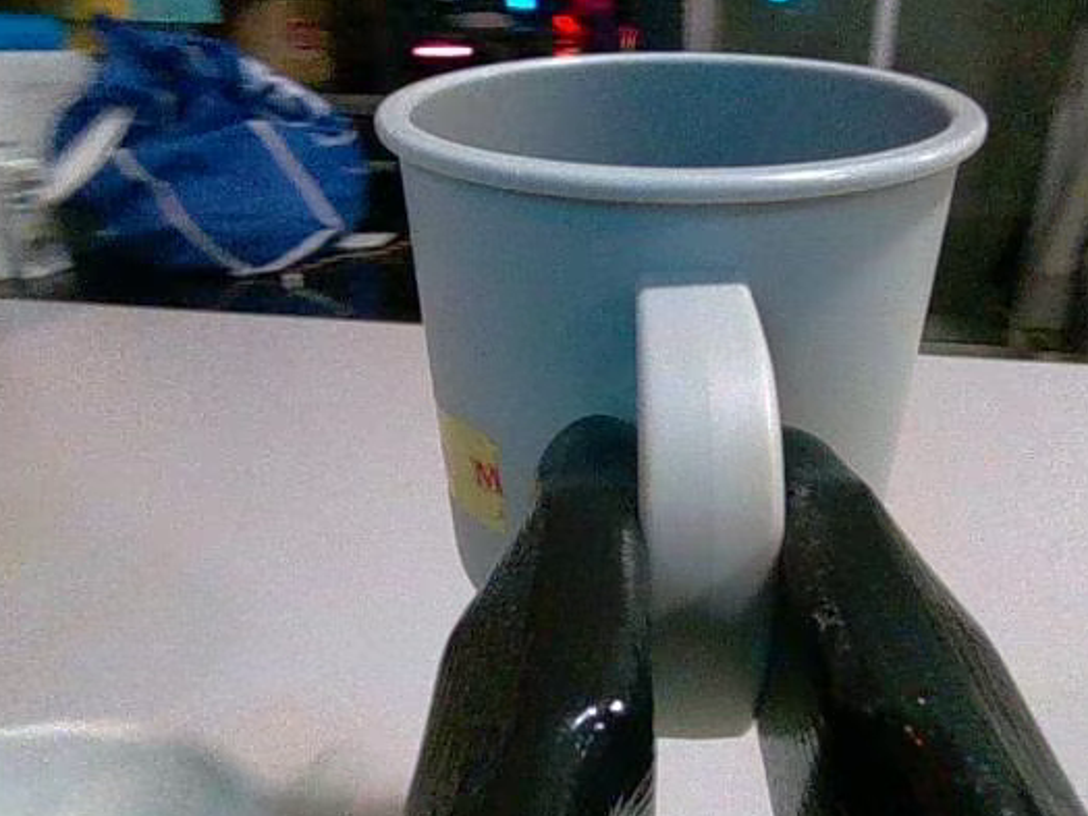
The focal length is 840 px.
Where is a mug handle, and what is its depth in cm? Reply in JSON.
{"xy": [709, 408], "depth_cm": 7.3}
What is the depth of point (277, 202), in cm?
81.2
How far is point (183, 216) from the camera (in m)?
0.799
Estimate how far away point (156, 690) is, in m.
0.299
